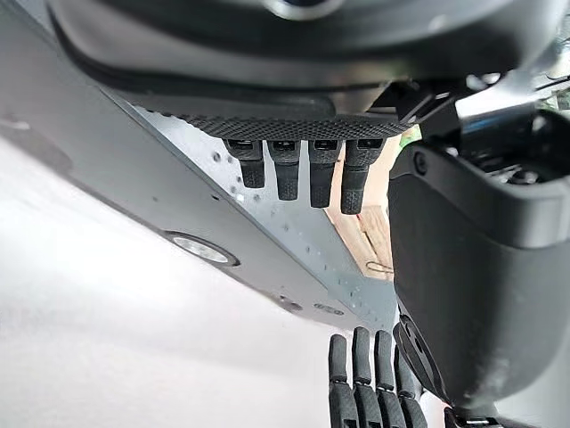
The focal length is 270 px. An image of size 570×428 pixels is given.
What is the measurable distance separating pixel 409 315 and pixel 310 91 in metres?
0.093

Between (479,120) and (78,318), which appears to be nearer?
(479,120)

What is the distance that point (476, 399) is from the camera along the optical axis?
0.298 feet

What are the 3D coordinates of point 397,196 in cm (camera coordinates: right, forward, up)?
(3.4, 9.2, 0.9)

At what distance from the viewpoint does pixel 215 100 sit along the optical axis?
6.2cm

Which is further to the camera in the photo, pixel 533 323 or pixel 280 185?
pixel 280 185

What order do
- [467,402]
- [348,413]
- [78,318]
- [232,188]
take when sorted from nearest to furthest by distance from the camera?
[467,402], [348,413], [232,188], [78,318]

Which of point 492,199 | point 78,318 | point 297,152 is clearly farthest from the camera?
point 78,318

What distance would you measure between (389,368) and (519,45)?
0.766 ft

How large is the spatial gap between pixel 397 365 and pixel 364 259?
49.6 cm

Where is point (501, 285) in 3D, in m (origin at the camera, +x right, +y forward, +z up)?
(0.051, 0.067, -0.015)

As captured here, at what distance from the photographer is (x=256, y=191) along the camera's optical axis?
1.284ft

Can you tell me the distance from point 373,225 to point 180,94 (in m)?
0.549

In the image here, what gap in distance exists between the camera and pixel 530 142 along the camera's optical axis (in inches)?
2.58

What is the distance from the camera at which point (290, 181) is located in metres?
0.160

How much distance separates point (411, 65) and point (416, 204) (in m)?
0.042

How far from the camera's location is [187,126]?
0.955ft

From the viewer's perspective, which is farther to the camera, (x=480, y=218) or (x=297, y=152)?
(x=297, y=152)

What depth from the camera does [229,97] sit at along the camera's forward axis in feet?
0.201

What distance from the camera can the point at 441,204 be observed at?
0.240ft

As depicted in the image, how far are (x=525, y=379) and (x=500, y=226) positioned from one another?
60 mm

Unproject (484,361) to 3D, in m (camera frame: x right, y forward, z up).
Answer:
(0.056, 0.082, -0.042)

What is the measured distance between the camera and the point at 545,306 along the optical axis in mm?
69
